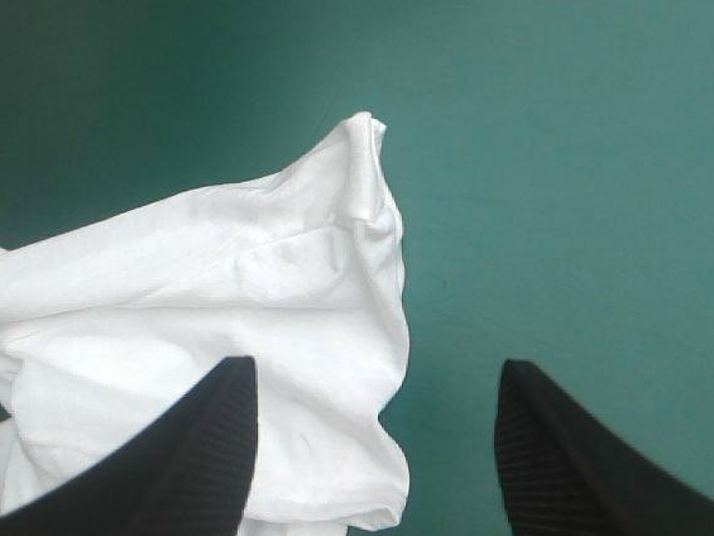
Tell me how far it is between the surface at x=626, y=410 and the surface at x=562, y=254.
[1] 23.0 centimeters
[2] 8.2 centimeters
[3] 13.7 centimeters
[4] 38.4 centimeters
[2] 8.2 centimeters
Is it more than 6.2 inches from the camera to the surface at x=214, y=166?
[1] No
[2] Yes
[2] Yes
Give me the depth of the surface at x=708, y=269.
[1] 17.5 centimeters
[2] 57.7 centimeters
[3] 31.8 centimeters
[3] 31.8 centimeters
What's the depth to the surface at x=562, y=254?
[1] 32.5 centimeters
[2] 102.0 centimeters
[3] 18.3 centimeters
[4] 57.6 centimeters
[1] 32.5 centimeters
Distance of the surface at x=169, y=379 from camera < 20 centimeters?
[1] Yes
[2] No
[2] No
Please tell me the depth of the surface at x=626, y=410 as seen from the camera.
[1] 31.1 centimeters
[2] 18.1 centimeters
[1] 31.1 centimeters
